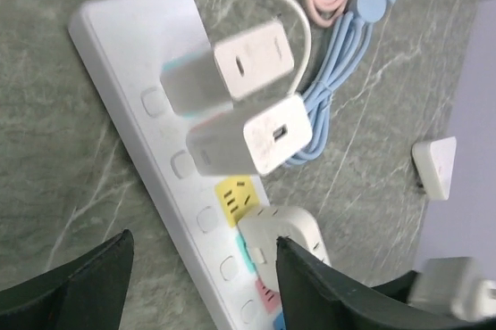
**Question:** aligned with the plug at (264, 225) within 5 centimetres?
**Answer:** no

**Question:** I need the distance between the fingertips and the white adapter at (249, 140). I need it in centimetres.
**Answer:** 6.7 centimetres

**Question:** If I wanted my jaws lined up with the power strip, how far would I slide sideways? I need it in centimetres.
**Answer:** 4.6 centimetres left

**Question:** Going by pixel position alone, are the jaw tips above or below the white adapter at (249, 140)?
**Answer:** below

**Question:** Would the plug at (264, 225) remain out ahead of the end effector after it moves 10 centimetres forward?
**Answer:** no

